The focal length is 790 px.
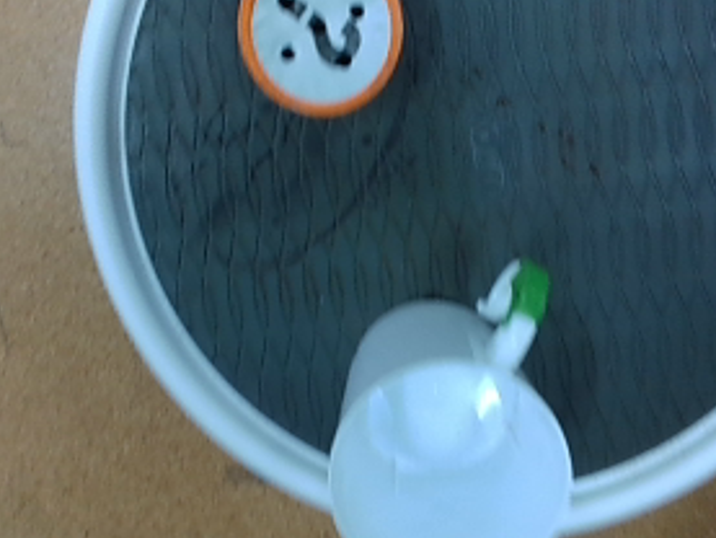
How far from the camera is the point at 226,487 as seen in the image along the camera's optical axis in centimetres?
53.0

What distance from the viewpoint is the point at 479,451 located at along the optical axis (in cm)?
30.3

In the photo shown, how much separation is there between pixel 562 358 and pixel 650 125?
3.78 inches

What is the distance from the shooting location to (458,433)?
0.999 ft

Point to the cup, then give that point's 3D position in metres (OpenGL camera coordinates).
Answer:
(443, 446), at (0.033, -0.069, -0.306)

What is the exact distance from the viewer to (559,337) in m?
0.313

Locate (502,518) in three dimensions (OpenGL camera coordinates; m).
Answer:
(0.047, -0.081, -0.259)

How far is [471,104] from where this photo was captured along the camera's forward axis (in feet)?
0.959

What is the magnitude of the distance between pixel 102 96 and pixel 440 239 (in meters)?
0.135

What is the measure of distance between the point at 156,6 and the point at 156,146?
50mm

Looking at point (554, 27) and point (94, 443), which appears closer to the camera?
point (554, 27)

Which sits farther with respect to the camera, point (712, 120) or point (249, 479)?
point (249, 479)

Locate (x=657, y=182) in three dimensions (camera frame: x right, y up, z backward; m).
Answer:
(0.113, 0.033, -0.296)

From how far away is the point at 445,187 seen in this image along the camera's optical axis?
0.985 feet

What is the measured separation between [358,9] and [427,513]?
0.561 feet

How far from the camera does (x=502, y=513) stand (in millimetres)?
261

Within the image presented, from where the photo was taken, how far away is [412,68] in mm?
290
